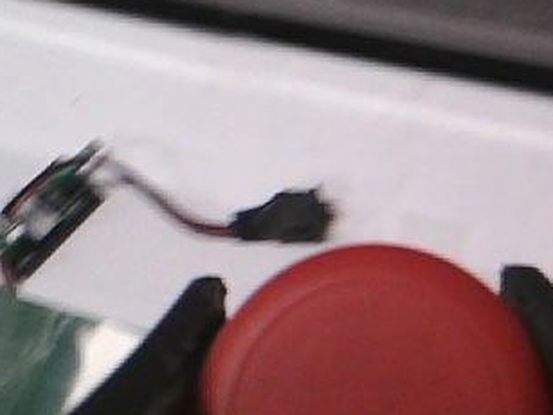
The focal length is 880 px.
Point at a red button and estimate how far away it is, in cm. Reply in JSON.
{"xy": [377, 406], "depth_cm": 8.4}
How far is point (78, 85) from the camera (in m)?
0.447
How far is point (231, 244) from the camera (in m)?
0.382
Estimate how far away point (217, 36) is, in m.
0.451
